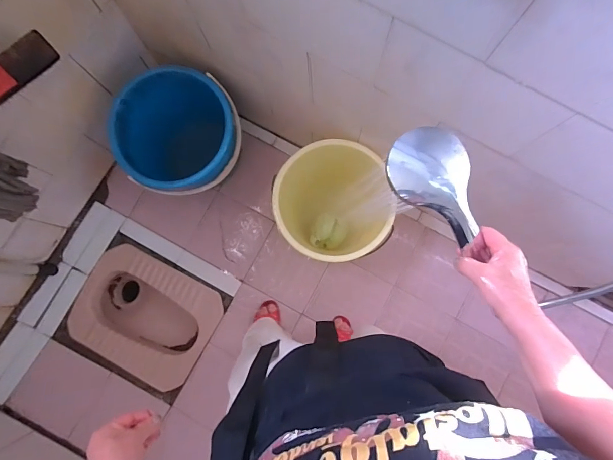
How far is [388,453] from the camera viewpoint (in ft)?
0.70

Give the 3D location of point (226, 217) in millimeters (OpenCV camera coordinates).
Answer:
(-287, -45, 1334)

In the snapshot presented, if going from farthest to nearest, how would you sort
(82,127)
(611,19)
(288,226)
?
(82,127)
(288,226)
(611,19)

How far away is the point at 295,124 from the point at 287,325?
26.95 inches

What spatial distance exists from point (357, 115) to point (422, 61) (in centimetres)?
32.0

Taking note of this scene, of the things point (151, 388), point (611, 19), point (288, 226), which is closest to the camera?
point (611, 19)

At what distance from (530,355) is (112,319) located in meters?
1.39

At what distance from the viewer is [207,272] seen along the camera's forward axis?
52.01 inches

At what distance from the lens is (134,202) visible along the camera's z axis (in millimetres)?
1350

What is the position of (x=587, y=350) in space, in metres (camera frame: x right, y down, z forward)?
(1.027, 0.439, 1.258)

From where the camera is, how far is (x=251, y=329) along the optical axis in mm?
836

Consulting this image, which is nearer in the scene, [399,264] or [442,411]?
[442,411]

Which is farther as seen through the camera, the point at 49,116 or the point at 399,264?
the point at 399,264

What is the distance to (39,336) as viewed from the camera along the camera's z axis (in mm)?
1318

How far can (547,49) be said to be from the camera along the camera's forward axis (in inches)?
17.31

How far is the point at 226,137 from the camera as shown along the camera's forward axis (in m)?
1.04

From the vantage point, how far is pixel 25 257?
1.21m

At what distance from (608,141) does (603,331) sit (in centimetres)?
105.7

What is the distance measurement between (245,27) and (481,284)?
0.70 m

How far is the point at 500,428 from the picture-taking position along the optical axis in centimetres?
22.5

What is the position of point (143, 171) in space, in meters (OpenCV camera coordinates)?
(-0.537, -0.195, 1.240)

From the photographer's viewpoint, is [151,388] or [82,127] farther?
[151,388]

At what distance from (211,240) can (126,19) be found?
72.0 cm
